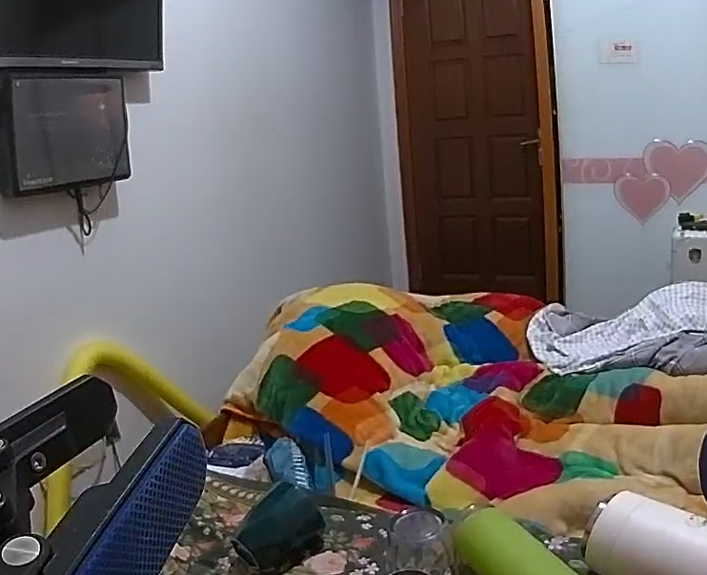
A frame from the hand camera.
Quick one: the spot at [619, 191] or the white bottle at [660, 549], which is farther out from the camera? The spot at [619, 191]
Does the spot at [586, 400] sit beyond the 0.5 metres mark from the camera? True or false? True
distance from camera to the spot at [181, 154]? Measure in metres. 1.875 metres
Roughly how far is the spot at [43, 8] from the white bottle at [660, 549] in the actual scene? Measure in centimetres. 163.3 centimetres
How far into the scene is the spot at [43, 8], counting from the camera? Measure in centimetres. 124.0 centimetres
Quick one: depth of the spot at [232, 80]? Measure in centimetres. 207.3 centimetres
